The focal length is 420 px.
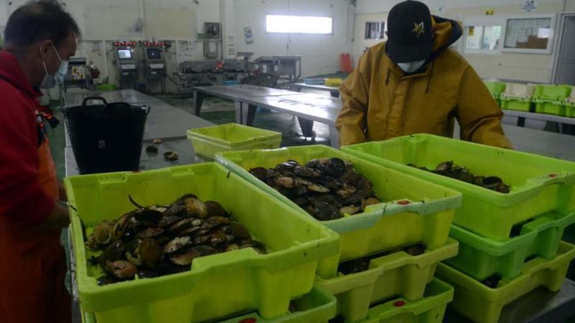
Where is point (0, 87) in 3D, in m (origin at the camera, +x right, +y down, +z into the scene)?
(-0.84, -0.22, 1.24)

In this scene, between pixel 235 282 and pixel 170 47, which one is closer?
pixel 235 282

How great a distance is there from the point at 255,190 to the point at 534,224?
74 centimetres

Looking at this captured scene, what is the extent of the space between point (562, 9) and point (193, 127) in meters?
7.56

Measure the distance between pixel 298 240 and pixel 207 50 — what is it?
1020cm

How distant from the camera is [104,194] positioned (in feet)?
3.92

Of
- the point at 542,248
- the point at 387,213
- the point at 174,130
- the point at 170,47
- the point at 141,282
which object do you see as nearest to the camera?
the point at 141,282

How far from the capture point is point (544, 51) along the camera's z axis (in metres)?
7.92

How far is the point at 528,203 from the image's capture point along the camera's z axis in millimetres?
1098

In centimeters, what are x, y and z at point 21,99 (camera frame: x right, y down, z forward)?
(-81, -19, 128)

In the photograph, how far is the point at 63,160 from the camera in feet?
16.1

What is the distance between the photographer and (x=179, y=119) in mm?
3674

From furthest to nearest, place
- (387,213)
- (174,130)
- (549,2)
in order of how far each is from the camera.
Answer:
(549,2), (174,130), (387,213)

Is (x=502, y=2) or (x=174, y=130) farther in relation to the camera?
(x=502, y=2)

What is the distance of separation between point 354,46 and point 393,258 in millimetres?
12917

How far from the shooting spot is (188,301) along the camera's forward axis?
691 mm

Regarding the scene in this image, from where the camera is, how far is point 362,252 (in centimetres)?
96

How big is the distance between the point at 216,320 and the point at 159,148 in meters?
2.04

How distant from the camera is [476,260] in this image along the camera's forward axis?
1.10 metres

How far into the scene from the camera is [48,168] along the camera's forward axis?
150 centimetres

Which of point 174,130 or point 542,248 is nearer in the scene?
point 542,248

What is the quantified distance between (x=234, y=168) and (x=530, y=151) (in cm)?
246

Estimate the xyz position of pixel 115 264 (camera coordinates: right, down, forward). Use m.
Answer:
(-0.36, 0.22, 0.89)
